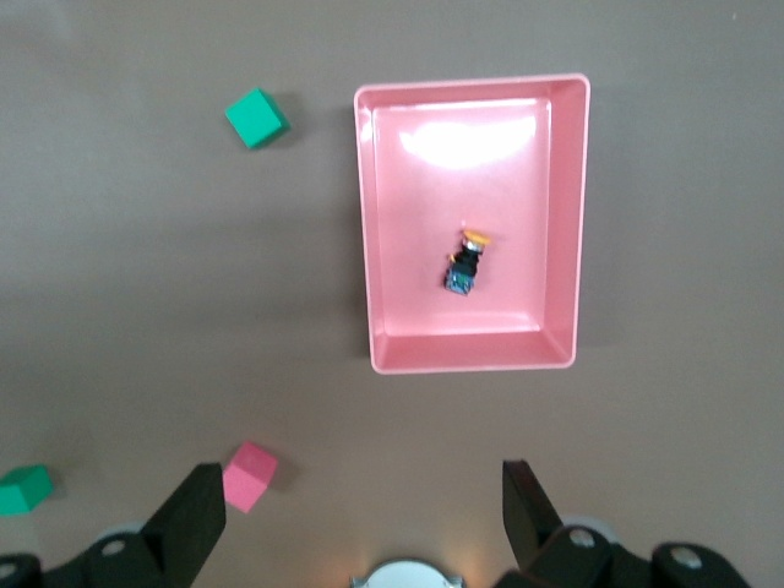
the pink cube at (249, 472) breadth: 2.5 inches
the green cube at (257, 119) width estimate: 2.2 inches
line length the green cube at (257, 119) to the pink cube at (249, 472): 18.6 inches
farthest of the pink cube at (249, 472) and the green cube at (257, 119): The pink cube
